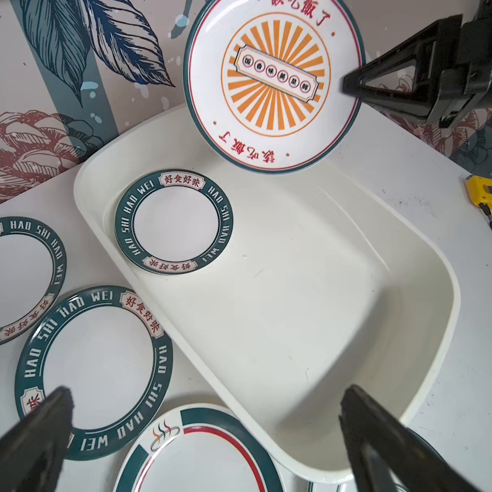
Input: What lateral offset separates the green-rimmed plate near 97,349 from the gripper's fingertips?
A) left: 13.7 centimetres
B) right: 13.7 centimetres
Output: A)
Input: How far should the end effector advance along its axis to be level with the green-rimmed plate near 97,349?
A) 9.4 centimetres
B) 19.1 centimetres
Output: B)
